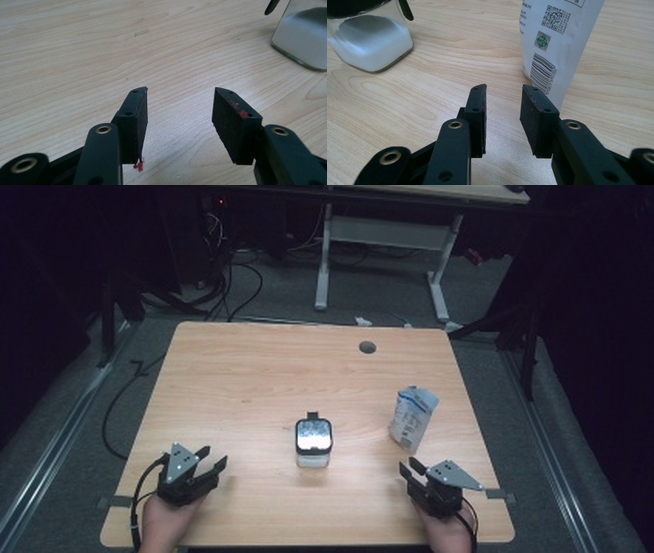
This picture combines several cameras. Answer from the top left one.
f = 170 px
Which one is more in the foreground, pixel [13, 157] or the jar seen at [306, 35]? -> Pixel [13, 157]
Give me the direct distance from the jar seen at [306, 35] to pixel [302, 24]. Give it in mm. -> Approximately 12 mm
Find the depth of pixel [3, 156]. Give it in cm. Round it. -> Approximately 13 cm
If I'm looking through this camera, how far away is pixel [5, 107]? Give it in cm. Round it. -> Approximately 16 cm
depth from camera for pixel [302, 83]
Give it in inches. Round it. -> Approximately 7 in
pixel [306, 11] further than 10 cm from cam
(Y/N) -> Y
